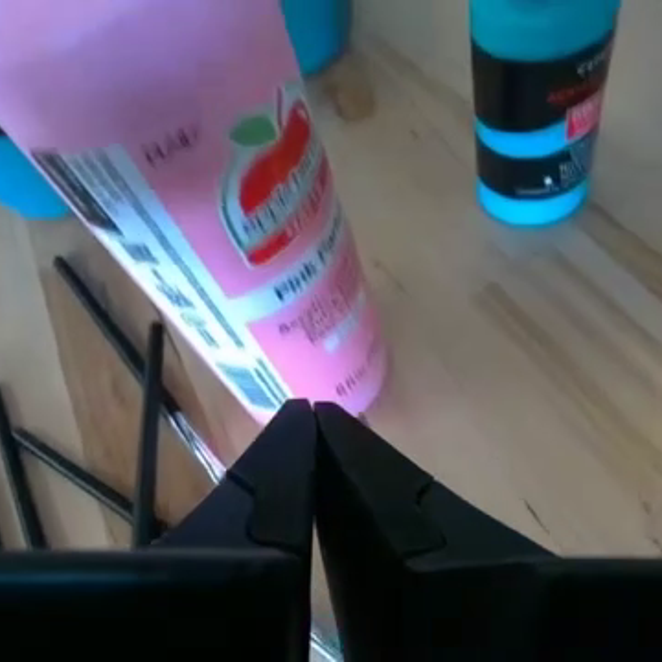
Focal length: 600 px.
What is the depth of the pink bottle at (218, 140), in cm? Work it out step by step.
Physical size ≈ 4.5 cm
Edge pixels: (103, 243), (298, 70)
Size in the image = √((298 − 103)² + (243 − 70)²) = 261 px
Distance = focal length × physical size / size in the image = 600 × 4.5 / 261 = 10.3 cm
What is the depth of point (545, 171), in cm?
17.0
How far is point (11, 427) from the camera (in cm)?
22.0
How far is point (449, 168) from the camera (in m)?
0.215
